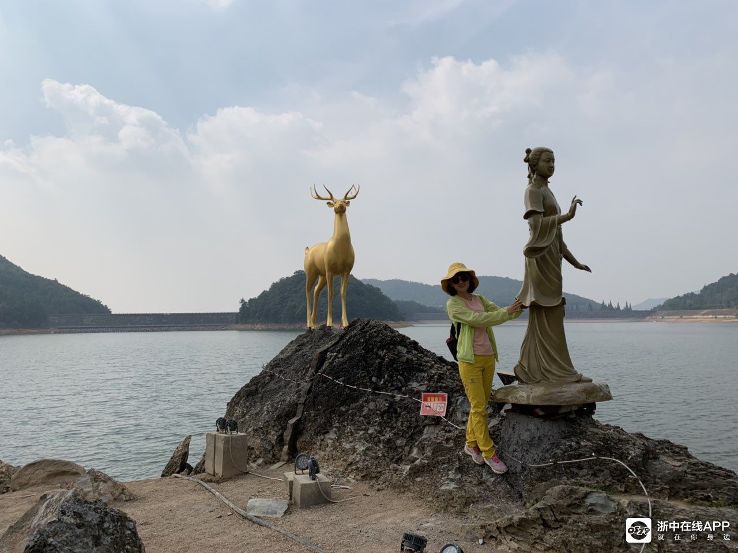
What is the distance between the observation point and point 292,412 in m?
9.37

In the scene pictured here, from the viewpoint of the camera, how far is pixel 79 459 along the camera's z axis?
13.8 meters

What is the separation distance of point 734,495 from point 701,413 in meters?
15.9

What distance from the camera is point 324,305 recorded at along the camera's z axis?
6347cm

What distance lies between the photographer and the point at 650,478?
5.46 meters

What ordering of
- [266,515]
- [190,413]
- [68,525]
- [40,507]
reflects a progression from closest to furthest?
[68,525]
[40,507]
[266,515]
[190,413]

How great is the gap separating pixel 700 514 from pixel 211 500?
597 centimetres

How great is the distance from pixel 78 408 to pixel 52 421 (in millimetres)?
2615

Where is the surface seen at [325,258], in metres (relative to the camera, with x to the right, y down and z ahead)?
(-0.99, -0.41, 11.89)

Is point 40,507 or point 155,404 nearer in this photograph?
point 40,507

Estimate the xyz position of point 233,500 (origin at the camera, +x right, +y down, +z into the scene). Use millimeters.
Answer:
(-1883, 3106, 7223)

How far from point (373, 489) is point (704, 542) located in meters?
3.98

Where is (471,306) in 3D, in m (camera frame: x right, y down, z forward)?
(1.22, 0.35, 6.20)

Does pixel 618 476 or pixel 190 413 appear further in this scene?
pixel 190 413

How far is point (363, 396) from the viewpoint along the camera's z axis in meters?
8.38

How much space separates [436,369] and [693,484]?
381 cm

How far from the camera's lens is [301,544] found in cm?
546

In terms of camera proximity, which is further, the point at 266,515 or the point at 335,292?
the point at 335,292

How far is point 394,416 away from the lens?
25.7 ft

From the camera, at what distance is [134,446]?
15062mm

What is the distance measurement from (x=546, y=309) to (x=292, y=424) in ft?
16.2

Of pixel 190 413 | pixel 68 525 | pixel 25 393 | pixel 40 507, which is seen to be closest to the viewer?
pixel 68 525

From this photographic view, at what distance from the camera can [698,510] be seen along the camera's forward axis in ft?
15.3
